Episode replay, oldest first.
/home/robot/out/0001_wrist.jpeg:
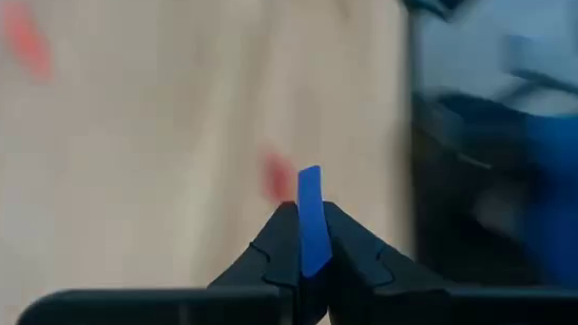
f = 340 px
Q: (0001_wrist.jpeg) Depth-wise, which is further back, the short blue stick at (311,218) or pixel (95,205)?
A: Probably pixel (95,205).
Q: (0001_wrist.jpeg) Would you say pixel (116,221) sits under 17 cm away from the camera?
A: No.
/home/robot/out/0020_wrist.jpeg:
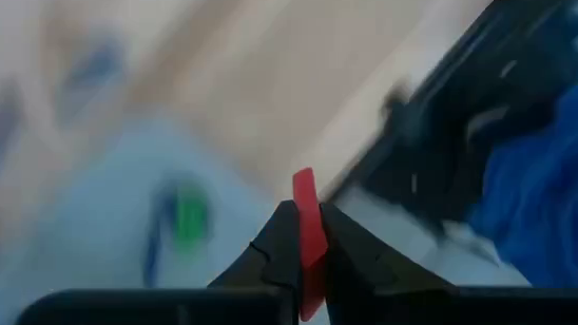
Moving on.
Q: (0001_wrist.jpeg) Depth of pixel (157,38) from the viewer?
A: Pixel (157,38) sits about 34.5 cm away.
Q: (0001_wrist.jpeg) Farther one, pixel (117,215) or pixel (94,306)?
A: Probably pixel (117,215).
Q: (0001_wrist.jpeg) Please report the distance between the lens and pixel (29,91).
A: The camera is 29.6 cm from pixel (29,91).
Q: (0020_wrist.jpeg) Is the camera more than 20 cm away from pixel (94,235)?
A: Yes.
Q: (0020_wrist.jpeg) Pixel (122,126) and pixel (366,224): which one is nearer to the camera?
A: That's pixel (122,126).
